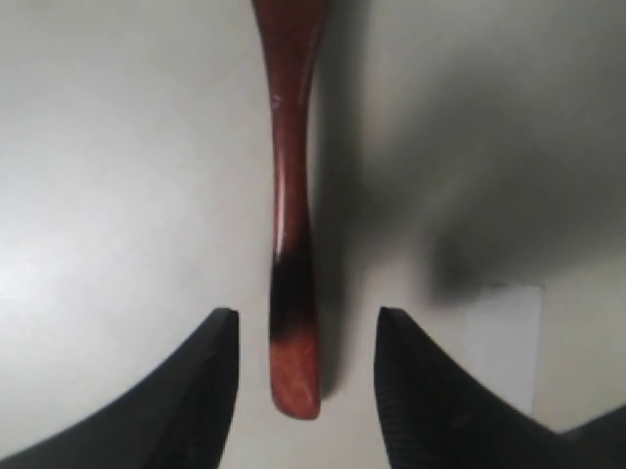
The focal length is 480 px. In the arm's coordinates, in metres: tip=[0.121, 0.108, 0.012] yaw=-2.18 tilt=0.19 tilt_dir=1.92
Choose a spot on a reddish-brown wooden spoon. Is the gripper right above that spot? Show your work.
Reddish-brown wooden spoon: at (290, 23)
Spot straight below the gripper: (312, 321)
Gap right in the picture ≈ -0.007 m
Gap up in the picture ≈ 0.072 m
Picture right, in the arm's axes = (cos(yaw), sin(yaw)) = (cos(-2.18), sin(-2.18)) = (-0.572, -0.820)
Picture up, in the arm's axes = (-sin(yaw), cos(yaw)) = (0.820, -0.572)
Move = gap right · picture right + gap up · picture up = -0.007 · (-0.572, -0.820) + 0.072 · (0.820, -0.572) = (0.063, -0.035) m
Goal = tip + move = (0.121, 0.108) + (0.063, -0.035) = (0.184, 0.073) m
Length of the move = √(0.063² + (-0.035)²) = 0.072 m
Lined up (within 0.02 m)? 0.072 ≥ 0.02, so no
